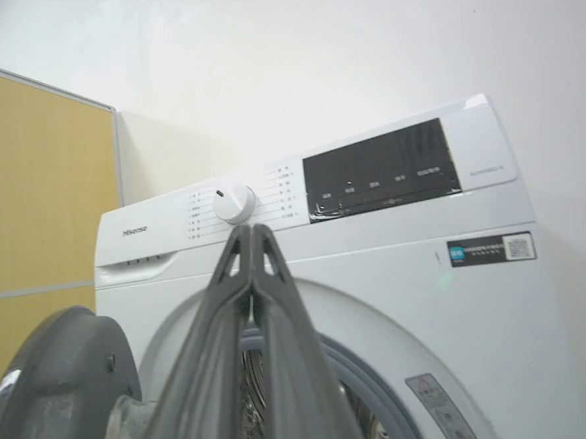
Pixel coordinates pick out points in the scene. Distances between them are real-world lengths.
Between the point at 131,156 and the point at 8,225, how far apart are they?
0.492 meters

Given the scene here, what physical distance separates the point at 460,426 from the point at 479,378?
0.192 ft

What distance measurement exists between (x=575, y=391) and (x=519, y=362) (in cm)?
4.3

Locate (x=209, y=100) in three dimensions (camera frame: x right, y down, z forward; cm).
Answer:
(-27.7, -39.8, 105.1)

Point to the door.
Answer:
(57,377)

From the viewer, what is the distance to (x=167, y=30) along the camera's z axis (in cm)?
113.6

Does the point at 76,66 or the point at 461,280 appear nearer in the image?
the point at 461,280

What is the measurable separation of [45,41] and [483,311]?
2.091m

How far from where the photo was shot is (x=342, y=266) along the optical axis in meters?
0.365

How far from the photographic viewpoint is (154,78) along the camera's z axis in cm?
115.3

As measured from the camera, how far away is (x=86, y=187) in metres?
1.064

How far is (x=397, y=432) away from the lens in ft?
1.135

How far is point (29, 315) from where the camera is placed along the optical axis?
83.0 cm

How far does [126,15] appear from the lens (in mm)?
1229

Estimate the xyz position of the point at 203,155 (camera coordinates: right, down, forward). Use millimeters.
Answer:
(-300, -215, 1055)

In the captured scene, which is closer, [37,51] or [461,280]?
[461,280]

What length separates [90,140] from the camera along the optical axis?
1.109 m
